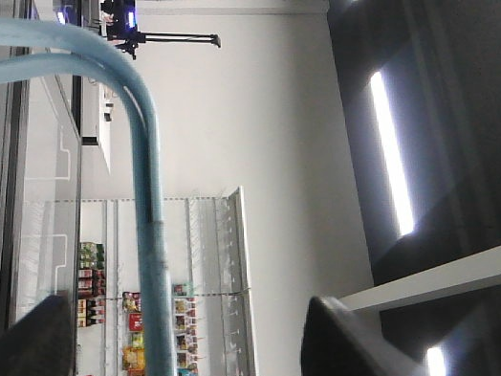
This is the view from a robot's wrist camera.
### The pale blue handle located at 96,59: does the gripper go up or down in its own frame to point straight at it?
Up.

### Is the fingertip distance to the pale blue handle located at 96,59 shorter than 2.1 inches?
No.

